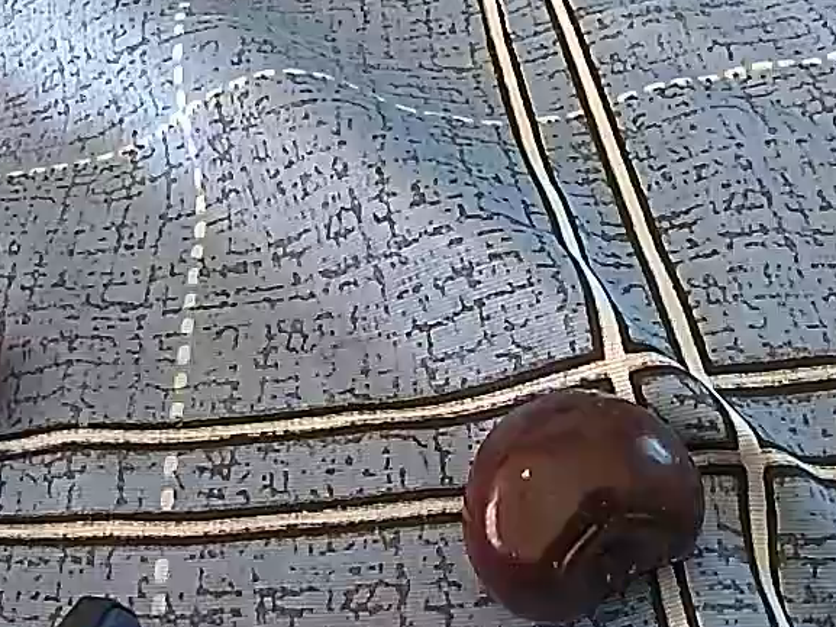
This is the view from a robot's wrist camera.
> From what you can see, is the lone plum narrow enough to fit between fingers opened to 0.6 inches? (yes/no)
No
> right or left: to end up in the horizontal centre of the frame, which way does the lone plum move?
left
